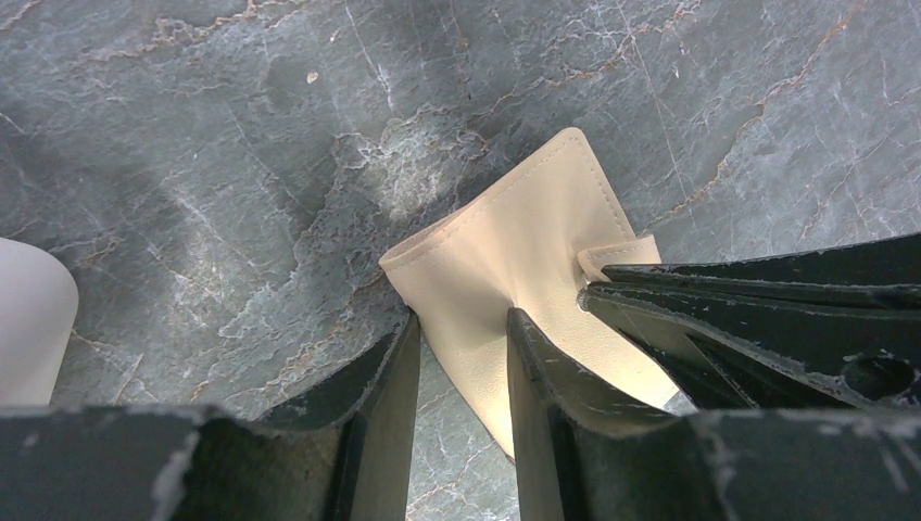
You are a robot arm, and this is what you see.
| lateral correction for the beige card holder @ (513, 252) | Right |
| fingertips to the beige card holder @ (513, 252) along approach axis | 14 mm |
